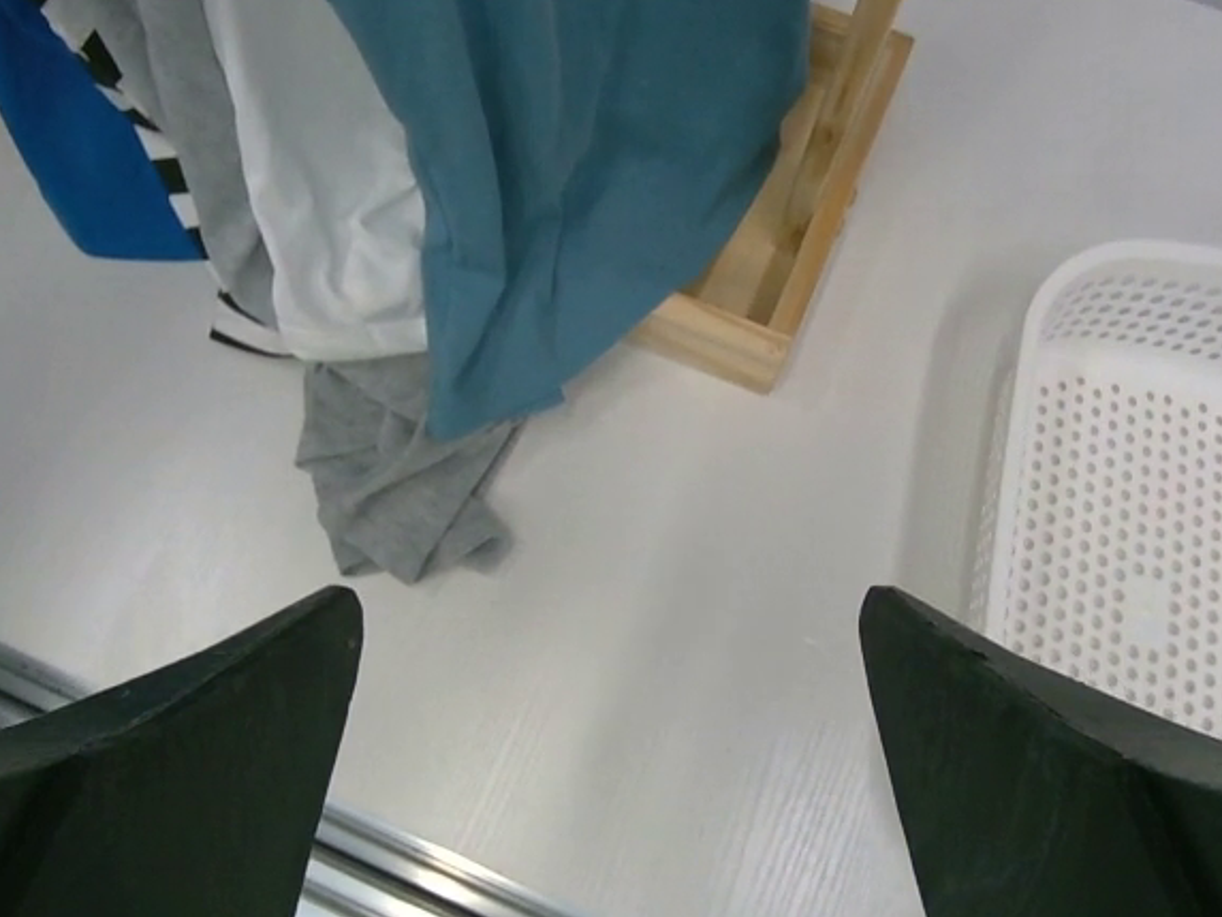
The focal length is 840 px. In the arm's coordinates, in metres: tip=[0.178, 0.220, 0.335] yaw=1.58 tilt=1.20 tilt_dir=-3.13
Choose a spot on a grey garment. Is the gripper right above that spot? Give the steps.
Grey garment: pixel (404, 511)
Where the gripper would land: (614, 714)
Error right in the picture: about -0.115 m
Error up in the picture: about 0.105 m
Picture right, in the arm's axes = (cos(yaw), sin(yaw)) = (cos(1.58), sin(1.58)) = (-0.009, 1.000)
Picture up, in the arm's axes = (-sin(yaw), cos(yaw)) = (-1.000, -0.009)
Move = error right * picture right + error up * picture up = -0.115 * (-0.009, 1.000) + 0.105 * (-1.000, -0.009) = (-0.104, -0.116) m
Goal = tip + move = (0.178, 0.220) + (-0.104, -0.116) = (0.074, 0.104) m
Distance to move = sqrt((-0.104)^2 + (-0.116)^2) = 0.156 m
Lined up (within 0.02 m)? 0.156 >= 0.02, so no
